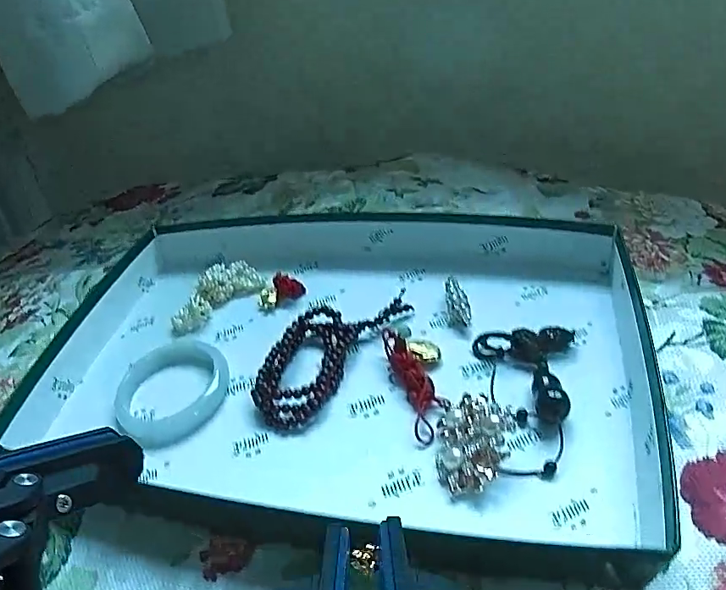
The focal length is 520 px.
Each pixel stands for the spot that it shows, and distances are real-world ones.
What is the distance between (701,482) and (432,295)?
0.604ft

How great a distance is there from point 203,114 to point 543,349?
0.48 m

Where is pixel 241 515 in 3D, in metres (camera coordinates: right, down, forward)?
(-0.047, 0.083, 0.182)

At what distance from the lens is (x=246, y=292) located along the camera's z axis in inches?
13.58

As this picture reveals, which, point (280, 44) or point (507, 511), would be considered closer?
point (507, 511)

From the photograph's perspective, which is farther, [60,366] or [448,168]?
[448,168]

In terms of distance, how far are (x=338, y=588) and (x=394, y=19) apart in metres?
0.52

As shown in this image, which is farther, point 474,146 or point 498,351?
point 474,146

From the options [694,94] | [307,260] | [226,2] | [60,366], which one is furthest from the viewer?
[226,2]

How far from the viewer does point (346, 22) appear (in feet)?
1.59

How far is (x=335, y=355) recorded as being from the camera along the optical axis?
263 mm

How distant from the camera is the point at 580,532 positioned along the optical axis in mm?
178

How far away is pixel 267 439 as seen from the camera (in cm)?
24.0

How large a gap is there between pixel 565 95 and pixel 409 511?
43.7 centimetres

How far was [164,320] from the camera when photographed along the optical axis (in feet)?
1.10

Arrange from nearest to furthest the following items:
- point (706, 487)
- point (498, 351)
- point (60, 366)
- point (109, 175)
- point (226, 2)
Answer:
point (706, 487)
point (498, 351)
point (60, 366)
point (226, 2)
point (109, 175)

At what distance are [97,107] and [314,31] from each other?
0.31 m

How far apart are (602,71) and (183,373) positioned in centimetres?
46.1

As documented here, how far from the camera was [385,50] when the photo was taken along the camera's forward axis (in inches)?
19.42

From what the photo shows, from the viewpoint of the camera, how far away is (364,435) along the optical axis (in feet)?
0.77

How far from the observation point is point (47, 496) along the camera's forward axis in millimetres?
112

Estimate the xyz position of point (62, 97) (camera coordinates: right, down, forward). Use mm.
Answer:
(-267, -196, 394)

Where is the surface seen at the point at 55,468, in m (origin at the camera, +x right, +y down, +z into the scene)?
(-0.090, 0.046, 0.126)
